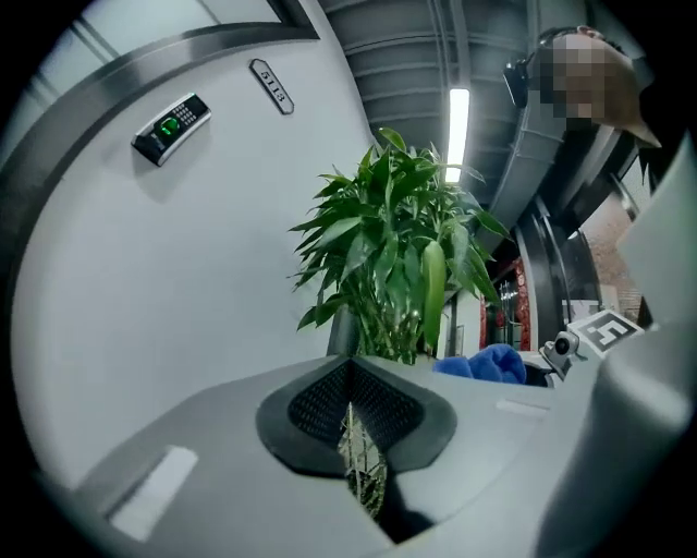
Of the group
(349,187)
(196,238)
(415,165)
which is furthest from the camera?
(349,187)

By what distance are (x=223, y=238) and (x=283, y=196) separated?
0.266m

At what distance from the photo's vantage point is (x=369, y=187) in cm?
44.4

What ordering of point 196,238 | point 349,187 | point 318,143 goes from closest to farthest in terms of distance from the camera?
point 196,238
point 349,187
point 318,143

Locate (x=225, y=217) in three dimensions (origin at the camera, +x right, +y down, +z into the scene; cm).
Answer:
(-29.8, -14.6, 33.9)

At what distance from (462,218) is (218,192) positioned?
56.7cm

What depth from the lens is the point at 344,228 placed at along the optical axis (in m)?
0.357

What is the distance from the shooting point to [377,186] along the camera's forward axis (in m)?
0.434

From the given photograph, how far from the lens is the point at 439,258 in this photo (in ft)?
0.879

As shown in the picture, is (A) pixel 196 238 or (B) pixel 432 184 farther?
(B) pixel 432 184

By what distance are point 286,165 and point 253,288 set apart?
0.447m

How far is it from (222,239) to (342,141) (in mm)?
1036

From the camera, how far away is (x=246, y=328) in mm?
407

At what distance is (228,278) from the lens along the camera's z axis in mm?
356

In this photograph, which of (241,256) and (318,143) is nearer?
(241,256)

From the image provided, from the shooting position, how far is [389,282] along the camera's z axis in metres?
0.295

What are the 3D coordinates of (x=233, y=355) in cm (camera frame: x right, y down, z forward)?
(-30.1, 21.1, 36.1)

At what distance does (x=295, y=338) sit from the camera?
0.611m

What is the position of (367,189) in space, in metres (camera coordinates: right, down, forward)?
(0.061, -0.262, 0.457)

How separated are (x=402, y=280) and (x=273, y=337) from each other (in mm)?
448

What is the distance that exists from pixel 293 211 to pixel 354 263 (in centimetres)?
39.5

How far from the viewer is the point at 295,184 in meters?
0.564

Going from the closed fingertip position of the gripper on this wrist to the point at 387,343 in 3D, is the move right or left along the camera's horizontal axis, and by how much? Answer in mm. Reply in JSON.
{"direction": "right", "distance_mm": 100}

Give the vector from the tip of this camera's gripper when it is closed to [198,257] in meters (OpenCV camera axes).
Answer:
(-0.332, -0.094, 0.176)

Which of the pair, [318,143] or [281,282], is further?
[318,143]

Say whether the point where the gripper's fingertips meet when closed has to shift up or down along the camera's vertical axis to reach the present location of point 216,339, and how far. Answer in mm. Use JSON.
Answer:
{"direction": "down", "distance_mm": 99}

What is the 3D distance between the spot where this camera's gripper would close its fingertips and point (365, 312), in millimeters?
363
